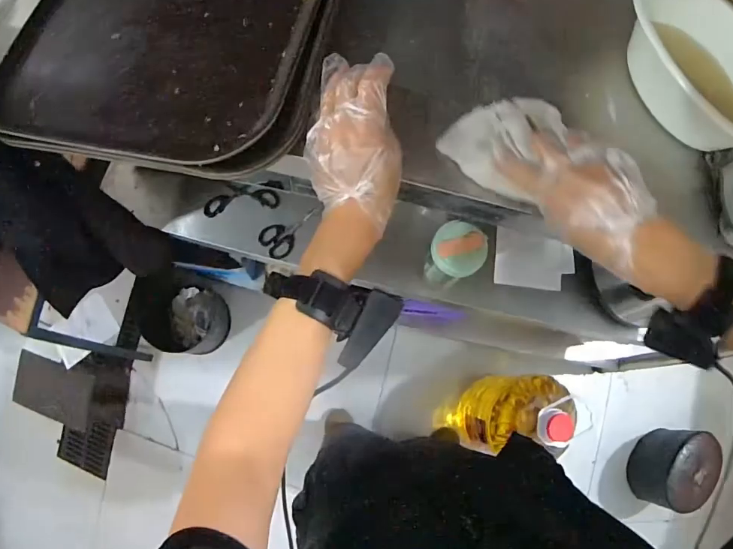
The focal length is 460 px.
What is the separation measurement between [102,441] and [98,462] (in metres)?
0.093

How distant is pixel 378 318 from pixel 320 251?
0.244 feet

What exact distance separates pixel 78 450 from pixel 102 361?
0.366 meters

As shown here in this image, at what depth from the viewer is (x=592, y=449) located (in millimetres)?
1289

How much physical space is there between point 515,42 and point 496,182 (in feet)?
0.642

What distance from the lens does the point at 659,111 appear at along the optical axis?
16.78 inches

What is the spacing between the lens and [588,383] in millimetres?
1436

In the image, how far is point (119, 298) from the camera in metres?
1.098

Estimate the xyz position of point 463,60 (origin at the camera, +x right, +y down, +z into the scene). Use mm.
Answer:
(103, -220, 435)

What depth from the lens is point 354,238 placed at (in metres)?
0.367

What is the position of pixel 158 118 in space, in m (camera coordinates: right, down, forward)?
(-0.191, -0.141, 0.377)

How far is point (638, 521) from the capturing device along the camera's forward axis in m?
1.175

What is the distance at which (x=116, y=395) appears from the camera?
119.3 cm

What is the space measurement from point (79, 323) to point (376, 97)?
113.3 centimetres

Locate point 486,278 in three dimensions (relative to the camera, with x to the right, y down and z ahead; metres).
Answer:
(0.228, 0.010, 0.863)

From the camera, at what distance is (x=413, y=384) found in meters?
1.276

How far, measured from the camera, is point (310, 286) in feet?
1.160
